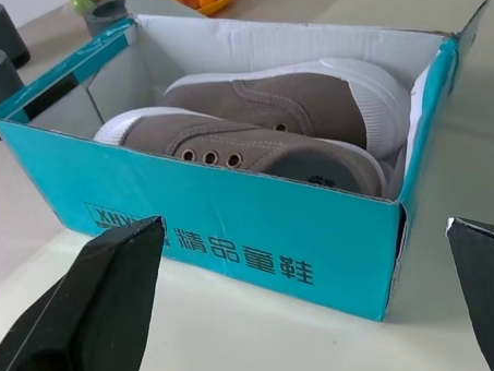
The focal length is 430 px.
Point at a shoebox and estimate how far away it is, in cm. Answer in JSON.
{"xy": [323, 246], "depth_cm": 16.3}
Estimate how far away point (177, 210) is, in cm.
18.6
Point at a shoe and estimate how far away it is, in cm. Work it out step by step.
Position in the image: (178, 133)
Endpoints: (110, 120), (385, 175)
Span in pixels = √((385 − 110)² + (175 − 120)²) = 280 px
Real span ≈ 13.6 cm
Distance from the camera = focal length × real span / span in pixels = 430 × 13.6 / 280 = 20.9 cm
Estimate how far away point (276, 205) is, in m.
0.16
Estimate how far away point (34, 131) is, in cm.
19.0
